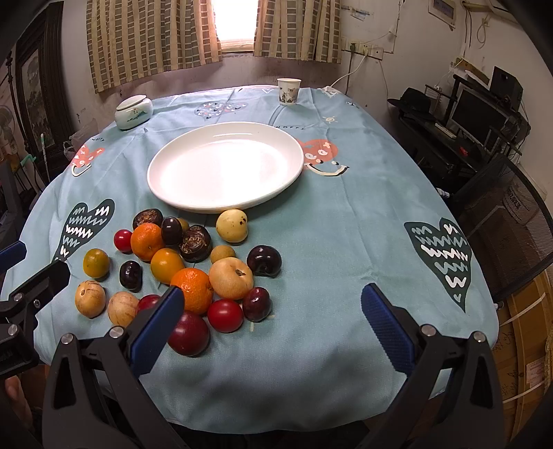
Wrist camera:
Depth of the spot at pixel (x=444, y=271) from the viewer?
0.210 metres
Range to the spot at pixel (x=421, y=102)?
0.848 metres
From where this photo was taken, how far away is the spot at pixel (x=108, y=258)?
0.210 metres
Depth to the spot at pixel (x=141, y=223), please.
0.237 metres
What distance is the spot at pixel (x=300, y=252) from the camera at?
0.244 metres
the spot at pixel (x=367, y=355) further than 0.3 metres from cam
Write 1 for yes and 0 for no.
0
camera to the spot at pixel (x=359, y=337) distance pls
0.172 metres
